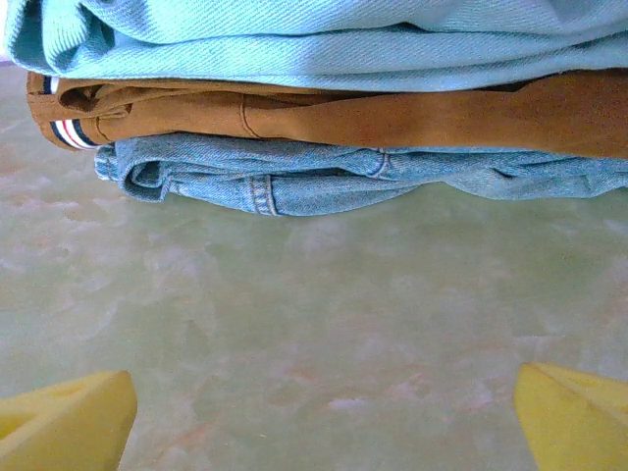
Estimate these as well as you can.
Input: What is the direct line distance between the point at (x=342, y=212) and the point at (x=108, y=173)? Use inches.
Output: 5.3 inches or so.
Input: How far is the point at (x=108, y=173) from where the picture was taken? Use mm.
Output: Maybe 213 millimeters.
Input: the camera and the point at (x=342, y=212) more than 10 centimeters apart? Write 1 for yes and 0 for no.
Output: 1
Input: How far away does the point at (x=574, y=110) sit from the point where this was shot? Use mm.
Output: Looks like 168 millimeters.
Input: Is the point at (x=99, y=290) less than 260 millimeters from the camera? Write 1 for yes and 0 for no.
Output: 1
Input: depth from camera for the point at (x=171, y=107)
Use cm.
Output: It's about 16.5 centimeters away.
